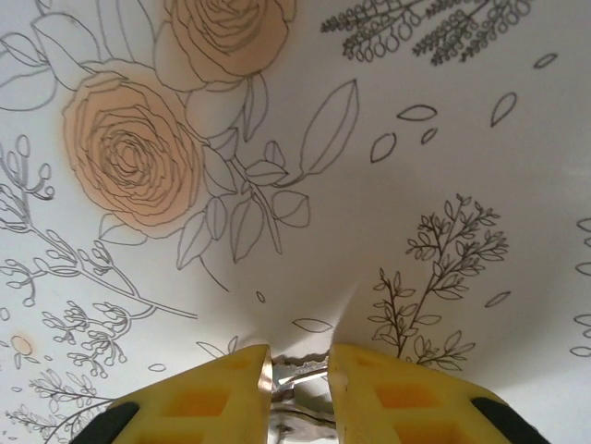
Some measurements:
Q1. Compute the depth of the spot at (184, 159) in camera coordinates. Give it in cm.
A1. Its depth is about 8.3 cm.

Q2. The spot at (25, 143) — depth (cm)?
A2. 9.5 cm or so.

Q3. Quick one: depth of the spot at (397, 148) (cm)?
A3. Depth: 7.0 cm.

